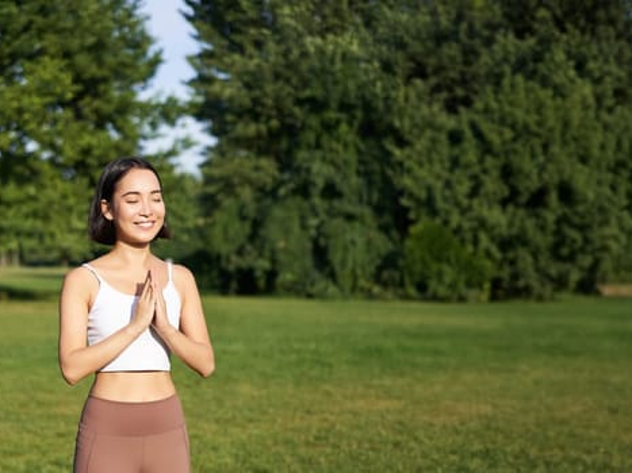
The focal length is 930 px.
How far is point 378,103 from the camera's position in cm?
3661

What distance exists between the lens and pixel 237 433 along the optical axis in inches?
371

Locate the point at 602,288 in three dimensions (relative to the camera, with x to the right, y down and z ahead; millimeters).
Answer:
(13482, 2452, 44250)

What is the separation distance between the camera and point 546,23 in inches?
1530

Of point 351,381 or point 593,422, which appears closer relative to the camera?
point 593,422

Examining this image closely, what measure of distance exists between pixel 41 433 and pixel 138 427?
6.62 m

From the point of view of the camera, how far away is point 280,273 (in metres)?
37.8

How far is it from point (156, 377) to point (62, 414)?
7714mm

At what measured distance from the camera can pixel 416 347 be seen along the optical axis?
18.0m

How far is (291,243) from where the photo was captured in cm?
3727

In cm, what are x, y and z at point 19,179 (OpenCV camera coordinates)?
(-1030, -200, 3180)

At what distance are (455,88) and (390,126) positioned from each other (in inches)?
130

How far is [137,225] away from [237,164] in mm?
36332

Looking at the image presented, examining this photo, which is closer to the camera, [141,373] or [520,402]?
[141,373]

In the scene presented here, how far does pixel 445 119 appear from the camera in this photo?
35276 millimetres

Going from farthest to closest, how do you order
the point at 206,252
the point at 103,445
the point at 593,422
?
the point at 206,252 > the point at 593,422 > the point at 103,445

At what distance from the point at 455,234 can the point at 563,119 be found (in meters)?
5.95

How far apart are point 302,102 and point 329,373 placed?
25.6 metres

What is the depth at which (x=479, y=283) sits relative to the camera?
34.9 m

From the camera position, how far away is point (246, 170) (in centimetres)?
3913

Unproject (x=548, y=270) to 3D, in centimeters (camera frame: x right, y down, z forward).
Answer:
(873, 130, 3525)

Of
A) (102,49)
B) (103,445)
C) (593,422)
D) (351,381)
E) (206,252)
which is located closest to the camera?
(103,445)

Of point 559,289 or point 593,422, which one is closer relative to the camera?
point 593,422
